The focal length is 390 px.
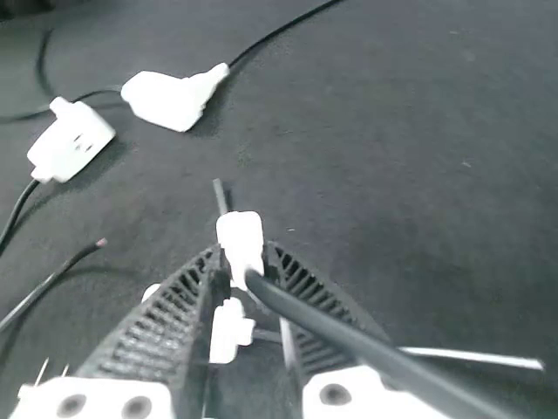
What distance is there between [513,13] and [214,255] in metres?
0.284

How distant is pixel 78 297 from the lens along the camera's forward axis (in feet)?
0.763

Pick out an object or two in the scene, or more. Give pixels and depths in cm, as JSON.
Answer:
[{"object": "white plug", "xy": [240, 245], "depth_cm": 12.9}]

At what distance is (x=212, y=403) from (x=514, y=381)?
0.137m

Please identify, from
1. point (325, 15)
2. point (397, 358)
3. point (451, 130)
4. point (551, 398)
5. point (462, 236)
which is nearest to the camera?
point (397, 358)

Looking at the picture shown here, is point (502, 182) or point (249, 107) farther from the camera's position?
point (249, 107)

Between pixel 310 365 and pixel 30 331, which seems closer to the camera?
pixel 310 365

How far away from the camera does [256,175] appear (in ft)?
0.823

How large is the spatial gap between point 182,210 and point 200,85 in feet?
0.304

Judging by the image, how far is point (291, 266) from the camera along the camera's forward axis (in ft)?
0.394

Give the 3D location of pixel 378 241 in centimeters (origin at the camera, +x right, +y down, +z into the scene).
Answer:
(5.7, 2.1, 21.5)

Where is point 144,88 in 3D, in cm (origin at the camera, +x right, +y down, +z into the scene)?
(-8.9, -7.9, 27.4)

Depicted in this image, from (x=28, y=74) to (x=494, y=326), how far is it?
15.58 inches

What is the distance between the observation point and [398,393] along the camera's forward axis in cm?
7.5

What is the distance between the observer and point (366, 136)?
0.820 ft

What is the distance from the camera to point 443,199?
0.722 feet

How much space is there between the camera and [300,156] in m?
0.252

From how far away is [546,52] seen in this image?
0.256 metres
